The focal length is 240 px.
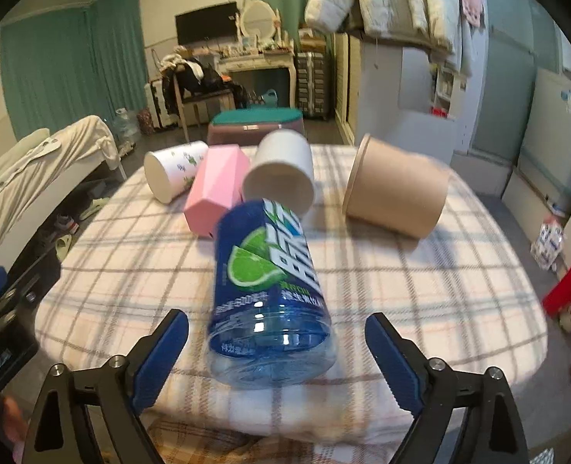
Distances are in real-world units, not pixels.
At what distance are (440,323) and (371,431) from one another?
9.9cm

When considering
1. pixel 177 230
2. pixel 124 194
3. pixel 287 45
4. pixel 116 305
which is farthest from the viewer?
pixel 287 45

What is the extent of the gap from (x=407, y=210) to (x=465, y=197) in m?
0.190

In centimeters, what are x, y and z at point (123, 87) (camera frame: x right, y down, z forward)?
(-220.3, -207.0, 228.0)

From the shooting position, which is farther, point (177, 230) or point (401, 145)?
point (401, 145)

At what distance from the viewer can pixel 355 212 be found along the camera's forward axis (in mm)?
216

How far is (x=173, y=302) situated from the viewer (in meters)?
0.177

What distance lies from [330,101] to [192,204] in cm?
233.8

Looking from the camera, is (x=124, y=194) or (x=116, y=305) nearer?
(x=116, y=305)

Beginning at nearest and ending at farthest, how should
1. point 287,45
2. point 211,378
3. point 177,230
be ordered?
point 211,378 → point 177,230 → point 287,45

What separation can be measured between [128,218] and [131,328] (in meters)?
0.173

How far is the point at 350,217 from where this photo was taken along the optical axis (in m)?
0.250

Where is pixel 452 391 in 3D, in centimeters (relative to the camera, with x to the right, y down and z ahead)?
(5.5, 5.0, 5.0)

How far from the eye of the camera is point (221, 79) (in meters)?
1.485

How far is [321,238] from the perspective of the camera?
0.743 ft

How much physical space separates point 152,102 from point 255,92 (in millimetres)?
1199

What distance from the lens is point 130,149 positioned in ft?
6.469

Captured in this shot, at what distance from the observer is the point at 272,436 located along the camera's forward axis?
108 mm

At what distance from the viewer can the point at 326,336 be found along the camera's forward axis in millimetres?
104

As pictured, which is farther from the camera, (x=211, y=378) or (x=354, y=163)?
(x=354, y=163)

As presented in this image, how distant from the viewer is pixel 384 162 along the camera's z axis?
0.614 ft

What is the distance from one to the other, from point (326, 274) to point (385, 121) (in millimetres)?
1157

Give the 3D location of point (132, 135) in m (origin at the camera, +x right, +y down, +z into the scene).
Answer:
(-1.743, -1.152, 2.169)
